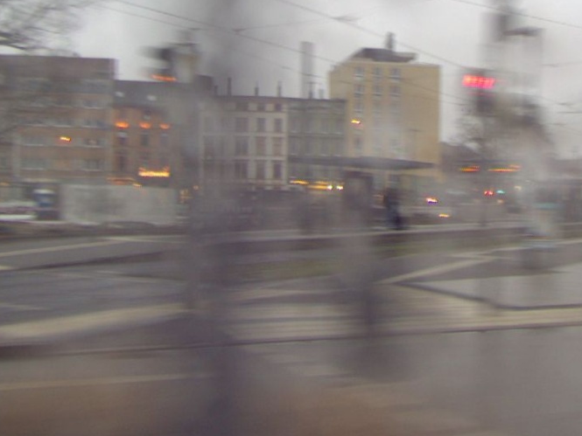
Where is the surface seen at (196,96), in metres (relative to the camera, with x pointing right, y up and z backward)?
(-1.29, 1.60, -11.73)

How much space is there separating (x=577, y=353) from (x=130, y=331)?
4.71 metres

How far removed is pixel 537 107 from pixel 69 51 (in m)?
43.8

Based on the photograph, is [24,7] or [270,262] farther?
[24,7]

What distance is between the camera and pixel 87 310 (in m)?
11.0

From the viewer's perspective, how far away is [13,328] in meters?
9.58

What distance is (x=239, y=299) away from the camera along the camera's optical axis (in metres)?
2.99

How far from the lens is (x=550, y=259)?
1713 cm

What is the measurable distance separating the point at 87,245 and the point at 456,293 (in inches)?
444

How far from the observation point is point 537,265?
1651cm

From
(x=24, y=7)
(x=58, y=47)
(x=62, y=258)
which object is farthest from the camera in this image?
(x=58, y=47)

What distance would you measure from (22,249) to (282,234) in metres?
18.4

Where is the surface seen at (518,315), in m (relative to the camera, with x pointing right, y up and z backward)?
(2.91, -1.20, -11.05)

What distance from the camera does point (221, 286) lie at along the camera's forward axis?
2.97 meters

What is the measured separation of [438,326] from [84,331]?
4107 mm

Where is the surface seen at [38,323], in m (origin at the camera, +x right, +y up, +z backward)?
(-2.86, -1.16, -9.88)

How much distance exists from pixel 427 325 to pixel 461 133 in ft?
8.71

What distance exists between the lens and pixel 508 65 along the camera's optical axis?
442 inches

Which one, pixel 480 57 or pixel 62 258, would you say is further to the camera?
pixel 62 258

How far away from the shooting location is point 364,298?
3.81 meters

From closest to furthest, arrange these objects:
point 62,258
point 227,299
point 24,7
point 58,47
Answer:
point 227,299, point 62,258, point 24,7, point 58,47

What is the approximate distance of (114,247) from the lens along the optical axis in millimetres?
20625

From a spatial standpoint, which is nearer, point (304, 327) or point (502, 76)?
point (304, 327)
